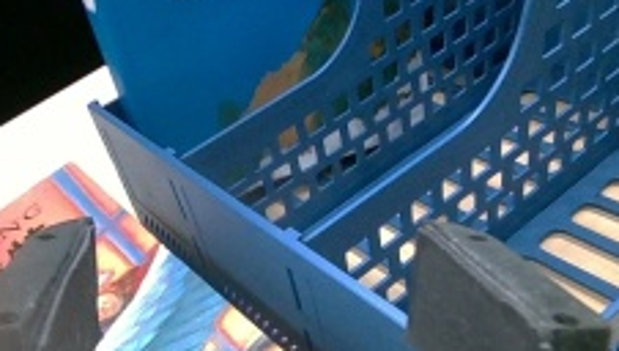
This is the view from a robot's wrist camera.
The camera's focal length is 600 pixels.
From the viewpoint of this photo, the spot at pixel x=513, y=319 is 7.7 centimetres away.
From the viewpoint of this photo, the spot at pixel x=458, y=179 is 27.1 centimetres away.
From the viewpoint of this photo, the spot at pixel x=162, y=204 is 28.2 centimetres away.
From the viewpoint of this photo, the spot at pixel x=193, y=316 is 20.8 centimetres away.
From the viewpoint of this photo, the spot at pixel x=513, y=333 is 7.7 centimetres away.
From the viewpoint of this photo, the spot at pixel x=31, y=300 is 6.9 centimetres away.
